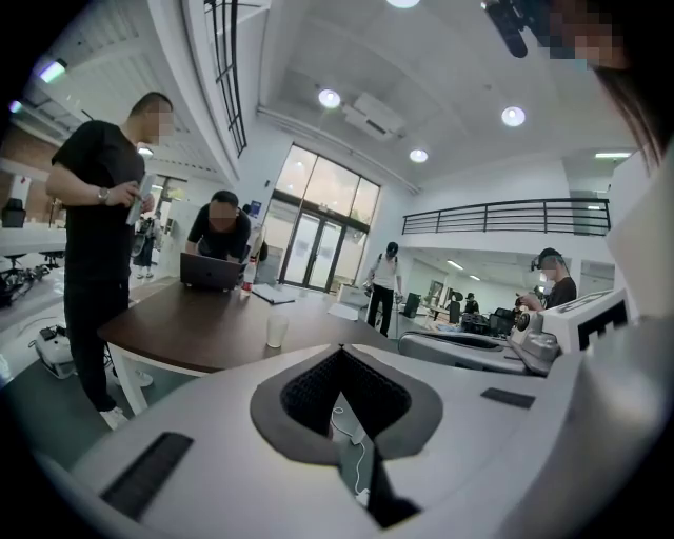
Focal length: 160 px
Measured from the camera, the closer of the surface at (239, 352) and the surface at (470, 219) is the surface at (239, 352).
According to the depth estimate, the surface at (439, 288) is 5.66 meters from the camera.
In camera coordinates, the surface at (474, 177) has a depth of 3.48 meters.
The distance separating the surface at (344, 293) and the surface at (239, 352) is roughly 3.91 meters.
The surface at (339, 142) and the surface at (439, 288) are 6.23 meters apart.
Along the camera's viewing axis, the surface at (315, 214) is 4.66 meters out.
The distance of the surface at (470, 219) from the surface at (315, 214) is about 4.47 meters.
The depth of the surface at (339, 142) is 3.96 meters.
